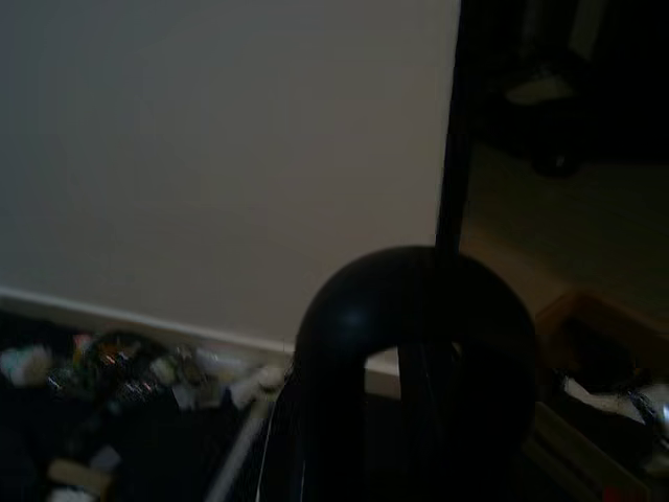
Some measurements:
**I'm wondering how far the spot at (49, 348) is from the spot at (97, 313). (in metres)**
0.121 metres

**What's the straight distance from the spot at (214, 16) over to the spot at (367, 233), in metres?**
That's roughly 0.310 metres.

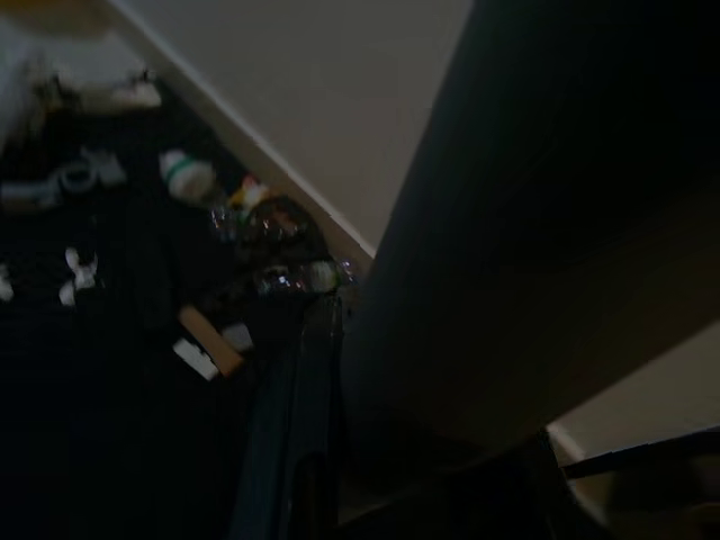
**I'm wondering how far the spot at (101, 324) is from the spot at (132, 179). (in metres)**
0.261 metres

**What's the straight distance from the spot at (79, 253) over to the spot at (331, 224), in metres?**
That's roughly 0.385 metres.

